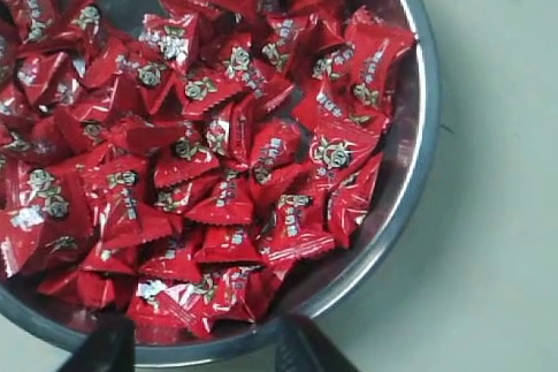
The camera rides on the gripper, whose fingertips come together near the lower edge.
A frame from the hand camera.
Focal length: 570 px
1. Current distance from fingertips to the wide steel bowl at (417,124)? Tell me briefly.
Approximately 163 millimetres.
